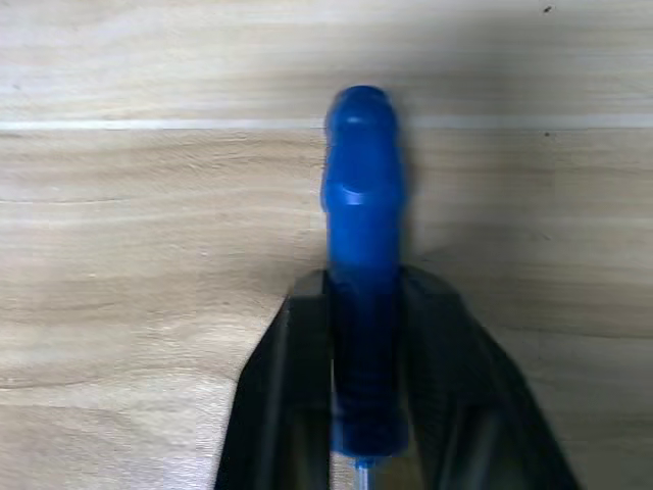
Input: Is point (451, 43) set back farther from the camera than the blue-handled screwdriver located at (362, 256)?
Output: yep
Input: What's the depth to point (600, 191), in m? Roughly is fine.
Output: 0.11
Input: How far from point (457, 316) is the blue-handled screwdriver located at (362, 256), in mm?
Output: 25
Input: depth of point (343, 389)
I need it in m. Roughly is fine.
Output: 0.09
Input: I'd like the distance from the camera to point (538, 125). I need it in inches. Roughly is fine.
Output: 4
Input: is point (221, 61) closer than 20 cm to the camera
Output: yep
